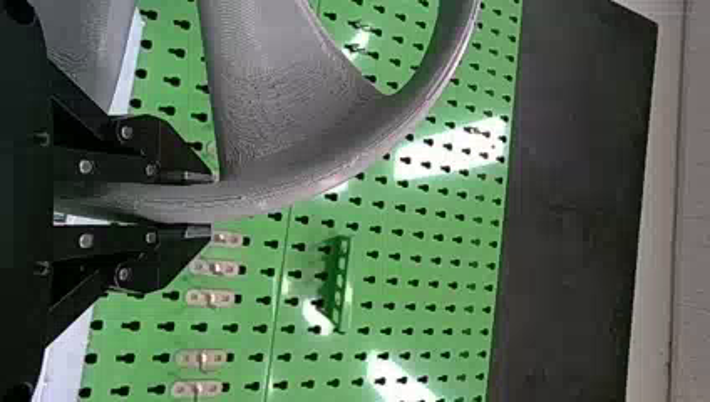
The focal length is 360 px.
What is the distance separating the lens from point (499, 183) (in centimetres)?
84.3

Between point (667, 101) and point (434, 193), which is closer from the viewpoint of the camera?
point (434, 193)

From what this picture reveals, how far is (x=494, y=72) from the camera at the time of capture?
2.789 ft

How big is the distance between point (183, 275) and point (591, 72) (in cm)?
119.2

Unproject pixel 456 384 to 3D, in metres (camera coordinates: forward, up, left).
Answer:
(0.782, -0.391, -0.217)

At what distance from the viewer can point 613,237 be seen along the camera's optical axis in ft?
3.565

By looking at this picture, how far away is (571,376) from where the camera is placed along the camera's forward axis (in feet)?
3.314

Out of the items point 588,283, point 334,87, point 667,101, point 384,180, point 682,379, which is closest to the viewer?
point 334,87

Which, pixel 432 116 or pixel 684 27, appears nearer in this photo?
pixel 432 116

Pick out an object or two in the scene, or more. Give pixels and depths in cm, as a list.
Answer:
- gray wheel (334, 159): 14.3 cm

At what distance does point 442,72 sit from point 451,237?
660mm

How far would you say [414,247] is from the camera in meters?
0.751

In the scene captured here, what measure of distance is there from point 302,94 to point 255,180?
0.152 ft

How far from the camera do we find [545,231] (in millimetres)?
980

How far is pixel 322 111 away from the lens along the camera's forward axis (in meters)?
0.162

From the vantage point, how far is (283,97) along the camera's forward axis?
0.507 ft

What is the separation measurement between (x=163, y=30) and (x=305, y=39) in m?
0.569

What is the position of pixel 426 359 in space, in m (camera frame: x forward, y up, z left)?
(0.761, -0.327, -0.147)
